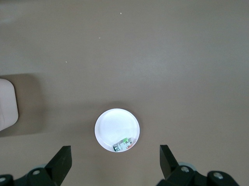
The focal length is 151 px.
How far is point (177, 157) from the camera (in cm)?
63.9
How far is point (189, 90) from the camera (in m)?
0.614
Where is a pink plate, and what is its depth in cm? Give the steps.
Pixel: (117, 127)
Endpoints: (94, 130), (139, 130)
Size in the image = 139 - 94 = 45 px
True size: about 18.6 cm
Depth = focal length * true size / size in the image = 151 * 18.6 / 45 = 62.4 cm
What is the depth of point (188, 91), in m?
0.615
